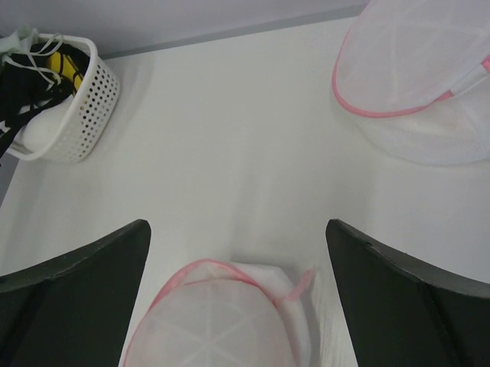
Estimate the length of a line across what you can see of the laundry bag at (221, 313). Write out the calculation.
Actual span: about 16.2 cm
Edges: (146, 313), (304, 313)
Span in pixels = 304 - 146 = 158 px
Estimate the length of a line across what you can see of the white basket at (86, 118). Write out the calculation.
Actual span: about 19.9 cm
Edges: (46, 158), (97, 54)
Span in pixels = sqrt((97 - 46)^2 + (158 - 54)^2) = 116 px
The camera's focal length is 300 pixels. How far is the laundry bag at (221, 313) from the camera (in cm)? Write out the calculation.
Distance from the camera = focal length * actual span / span in pixels = 300 * 16.2 / 158 = 30.8 cm
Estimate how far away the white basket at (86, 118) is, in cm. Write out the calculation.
Distance from the camera = focal length * actual span / span in pixels = 300 * 19.9 / 116 = 51.5 cm
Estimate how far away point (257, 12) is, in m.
0.477
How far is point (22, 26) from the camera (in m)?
0.628
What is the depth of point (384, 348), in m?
0.091
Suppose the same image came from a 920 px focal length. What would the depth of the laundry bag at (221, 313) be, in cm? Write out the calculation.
Distance from the camera = focal length * actual span / span in pixels = 920 * 16.2 / 158 = 94.3 cm
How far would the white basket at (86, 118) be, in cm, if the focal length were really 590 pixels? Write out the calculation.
Distance from the camera = focal length * actual span / span in pixels = 590 * 19.9 / 116 = 101.2 cm
